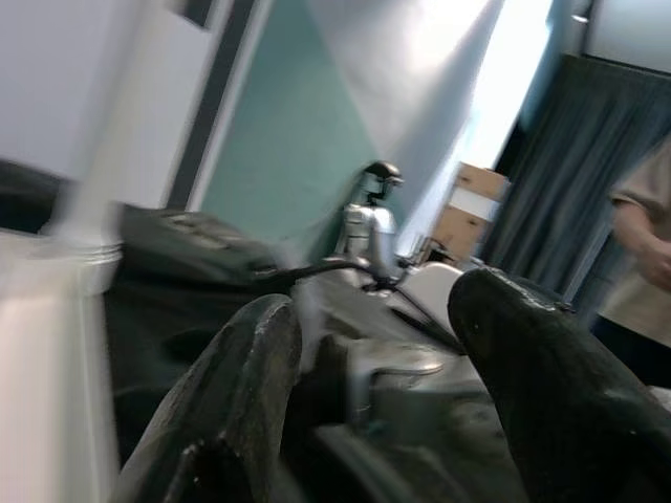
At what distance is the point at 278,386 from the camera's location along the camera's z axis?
0.266ft

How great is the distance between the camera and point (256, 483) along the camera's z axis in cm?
6.7

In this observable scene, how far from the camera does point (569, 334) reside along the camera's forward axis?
0.07 m

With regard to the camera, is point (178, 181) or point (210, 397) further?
point (178, 181)

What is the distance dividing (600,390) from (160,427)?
6.4 cm

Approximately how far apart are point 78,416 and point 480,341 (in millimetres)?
240

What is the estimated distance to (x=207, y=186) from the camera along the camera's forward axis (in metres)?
0.90

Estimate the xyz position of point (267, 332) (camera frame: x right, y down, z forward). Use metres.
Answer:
(-0.013, 0.015, 0.078)

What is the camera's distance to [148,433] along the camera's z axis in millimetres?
64

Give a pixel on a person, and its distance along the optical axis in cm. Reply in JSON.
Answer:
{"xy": [639, 241], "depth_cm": 105.3}

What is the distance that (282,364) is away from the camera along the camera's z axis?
0.08 meters

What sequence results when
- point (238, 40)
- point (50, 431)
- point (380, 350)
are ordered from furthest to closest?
point (238, 40) > point (380, 350) > point (50, 431)

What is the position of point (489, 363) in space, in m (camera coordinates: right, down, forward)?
(0.031, 0.023, 0.088)

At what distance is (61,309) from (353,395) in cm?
23.3

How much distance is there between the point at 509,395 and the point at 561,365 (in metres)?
0.02

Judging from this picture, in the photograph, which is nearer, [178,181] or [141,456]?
[141,456]

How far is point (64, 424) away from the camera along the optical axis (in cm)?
22.7

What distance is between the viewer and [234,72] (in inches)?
33.62
